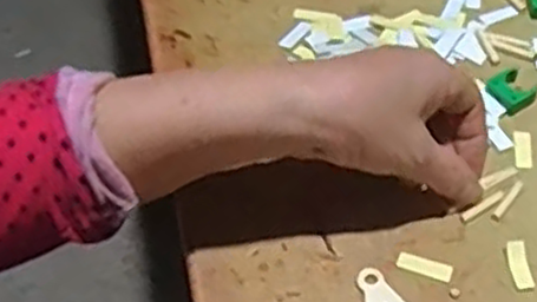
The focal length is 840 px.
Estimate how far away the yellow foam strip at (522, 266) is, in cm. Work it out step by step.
Edges: (512, 240), (526, 292)
Physical span ~ 2.7 cm
Apparent span = sqrt((526 - 512)**2 + (292 - 240)**2) = 54 px
Distance = focal length * physical span / apparent span = 840 * 2.7 / 54 = 42.0 cm
